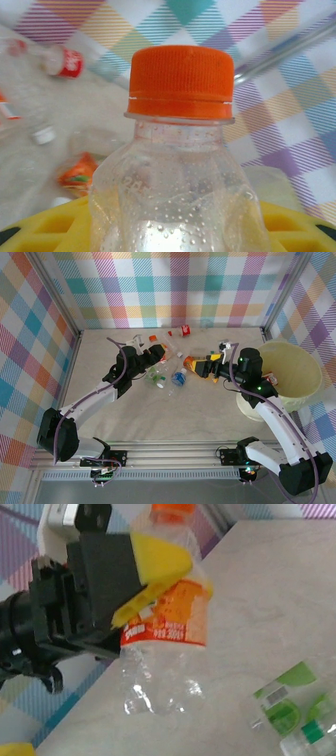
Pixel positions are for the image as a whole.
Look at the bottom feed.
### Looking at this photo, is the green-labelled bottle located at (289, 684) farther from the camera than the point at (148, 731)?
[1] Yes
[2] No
[2]

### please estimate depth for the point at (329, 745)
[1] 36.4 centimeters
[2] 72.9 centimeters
[1]

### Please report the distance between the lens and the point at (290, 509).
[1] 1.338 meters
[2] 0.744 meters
[2]

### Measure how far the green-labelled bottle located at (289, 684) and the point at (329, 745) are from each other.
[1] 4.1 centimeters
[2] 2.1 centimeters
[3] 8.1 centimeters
[3]

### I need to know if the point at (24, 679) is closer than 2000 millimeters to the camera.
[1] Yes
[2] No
[1]

